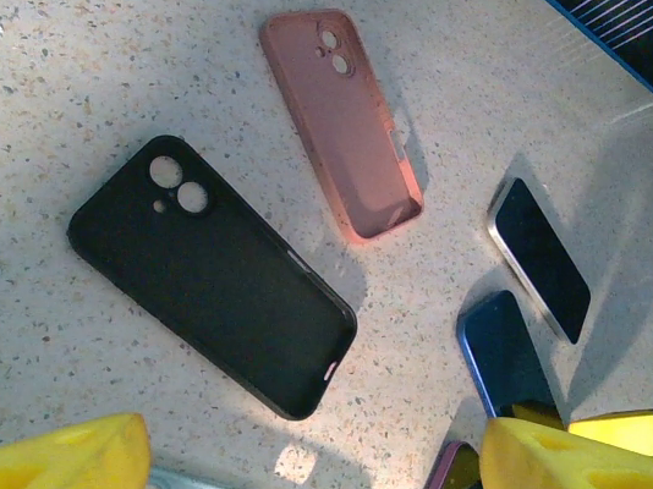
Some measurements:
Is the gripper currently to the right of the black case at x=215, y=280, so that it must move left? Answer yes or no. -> Yes
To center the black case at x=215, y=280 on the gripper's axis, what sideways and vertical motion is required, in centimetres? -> 4.9 to the left and 4.1 down
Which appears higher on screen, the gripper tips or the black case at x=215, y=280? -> The black case at x=215, y=280
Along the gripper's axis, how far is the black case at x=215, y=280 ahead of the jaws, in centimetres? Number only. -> 14.0
